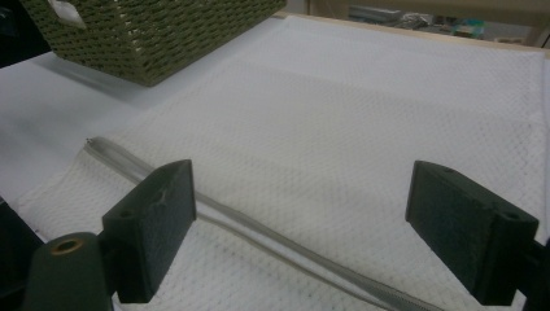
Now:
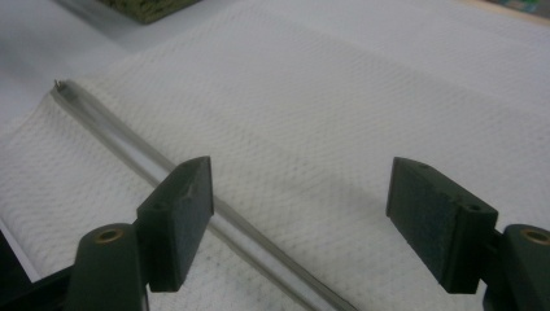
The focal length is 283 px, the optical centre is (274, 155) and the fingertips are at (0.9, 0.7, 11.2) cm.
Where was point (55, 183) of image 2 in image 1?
[98, 217]
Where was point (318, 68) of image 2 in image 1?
[300, 101]
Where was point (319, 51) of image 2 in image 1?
[299, 88]
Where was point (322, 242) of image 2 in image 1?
[323, 230]
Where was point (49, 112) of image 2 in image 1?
[85, 164]
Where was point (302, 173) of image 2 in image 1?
[298, 181]
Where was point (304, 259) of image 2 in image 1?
[309, 243]
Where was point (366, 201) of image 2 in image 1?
[358, 196]
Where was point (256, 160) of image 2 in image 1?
[260, 176]
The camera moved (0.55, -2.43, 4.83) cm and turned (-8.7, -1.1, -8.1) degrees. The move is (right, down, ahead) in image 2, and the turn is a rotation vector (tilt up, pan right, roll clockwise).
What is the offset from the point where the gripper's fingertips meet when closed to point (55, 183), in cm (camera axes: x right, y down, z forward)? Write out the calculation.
In image 1: (98, 217)
Lens distortion: small
Without the rotation = (98, 217) rotated by (8.7, 1.1, 8.1) degrees = (104, 149)
Parallax in x = 104 − 55 = 49 px
Pixels from centre = 104 − 274 = -170 px
Depth = (focal length × move right − pixels from centre × move ahead) / parallax = (283 × 0.55 − (-170) × 4.83) / 49 = (155.65 − (-821.1)) / 49 = 976.75 / 49 = 19.9 cm
Right of the camera ≈ -15.6 cm
Down from the camera ≈ 2.0 cm
From the fingertips = (right, down, depth) − fingertips = (-15.6, 2.0, 19.9) − (0.9, 0.7, 11.2) = (-16.5, 1.3, 8.7) cm
Between the fingers? no
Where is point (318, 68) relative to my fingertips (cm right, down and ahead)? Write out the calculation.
In image 1: (300, 101)
Lens distortion: small
Without the rotation = (300, 101) rotated by (8.7, 1.1, 8.1) degrees = (317, 60)
Parallax in y = 60 − 68 = -8 px, too small to triangulate
Depth by eye ≈ 27.1 cm
Right of the camera = (x − centre x) × depth / focal length = (318 − 274) × 27.1 / 283 = 4.2 cm
Down from the camera = (y − centre y) × depth / focal length = (68 − 155) × 27.1 / 283 = -8.3 cm
From the fingertips = (right, down, depth) − fingertips = (4.2, -8.3, 27.1) − (0.9, 0.7, 11.2) = (3.3, -9.0, 15.9) cm
Between the fingers? no
